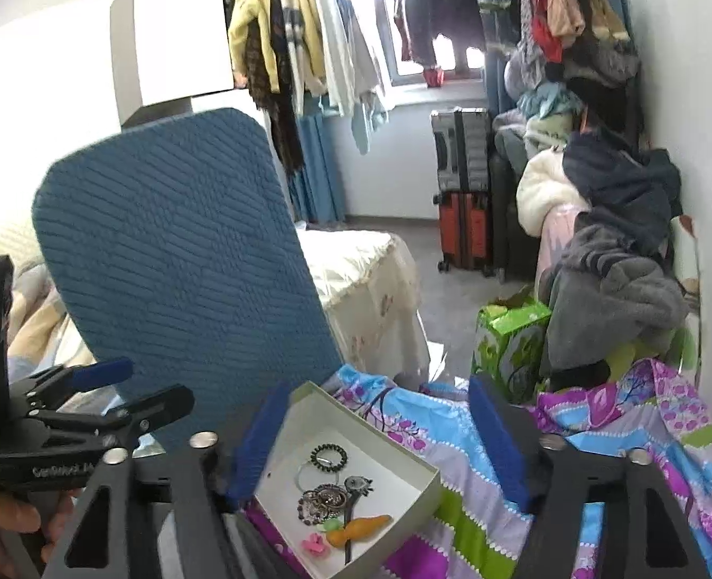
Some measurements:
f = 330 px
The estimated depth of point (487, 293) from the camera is 149 centimeters.
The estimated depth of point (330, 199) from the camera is 249 centimeters.
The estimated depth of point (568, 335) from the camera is 60 centimeters.
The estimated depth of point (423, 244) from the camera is 209 centimeters.
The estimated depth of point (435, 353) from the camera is 123 centimeters.
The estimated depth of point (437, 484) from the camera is 30 centimeters.
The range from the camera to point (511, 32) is 95 centimeters.
